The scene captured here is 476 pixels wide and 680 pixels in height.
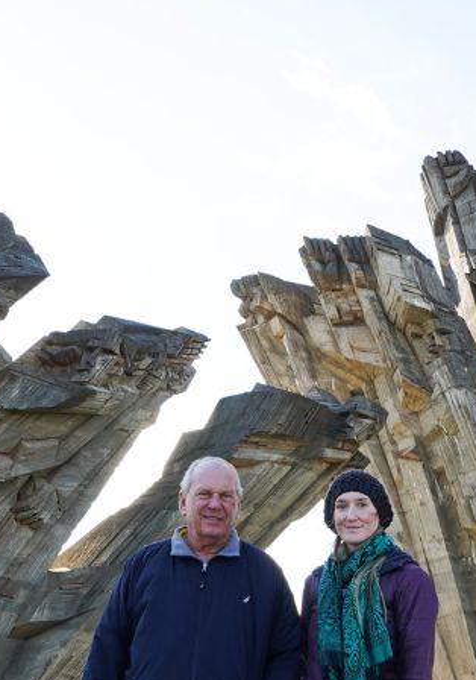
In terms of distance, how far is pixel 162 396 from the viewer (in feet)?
51.3

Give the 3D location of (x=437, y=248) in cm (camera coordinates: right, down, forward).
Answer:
(496, -221, 2595)

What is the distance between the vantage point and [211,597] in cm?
316

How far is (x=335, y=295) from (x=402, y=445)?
3474mm

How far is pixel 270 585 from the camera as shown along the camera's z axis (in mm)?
3216

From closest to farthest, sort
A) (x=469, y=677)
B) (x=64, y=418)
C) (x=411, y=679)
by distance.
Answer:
(x=411, y=679) → (x=64, y=418) → (x=469, y=677)

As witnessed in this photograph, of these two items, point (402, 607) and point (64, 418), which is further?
point (64, 418)

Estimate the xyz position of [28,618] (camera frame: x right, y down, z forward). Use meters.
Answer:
(-3.18, 4.19, 14.99)

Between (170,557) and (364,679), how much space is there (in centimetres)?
76

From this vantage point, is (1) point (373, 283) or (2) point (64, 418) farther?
(1) point (373, 283)

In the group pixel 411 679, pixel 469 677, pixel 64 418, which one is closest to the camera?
pixel 411 679

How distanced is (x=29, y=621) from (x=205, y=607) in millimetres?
12729

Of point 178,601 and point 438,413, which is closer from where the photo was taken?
point 178,601

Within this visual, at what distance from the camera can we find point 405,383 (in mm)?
20921

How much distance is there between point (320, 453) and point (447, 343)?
17.5 ft

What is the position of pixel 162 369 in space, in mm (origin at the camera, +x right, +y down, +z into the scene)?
(-1127, 464, 15456)

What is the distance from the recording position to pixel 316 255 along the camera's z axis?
22.1 metres

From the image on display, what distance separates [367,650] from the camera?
9.63ft

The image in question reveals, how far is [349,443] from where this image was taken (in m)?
17.1

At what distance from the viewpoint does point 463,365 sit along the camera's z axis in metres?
20.8

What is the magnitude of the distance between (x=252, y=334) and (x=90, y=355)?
9069mm

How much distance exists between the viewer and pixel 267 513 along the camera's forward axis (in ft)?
55.9

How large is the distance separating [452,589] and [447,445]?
2.96 meters
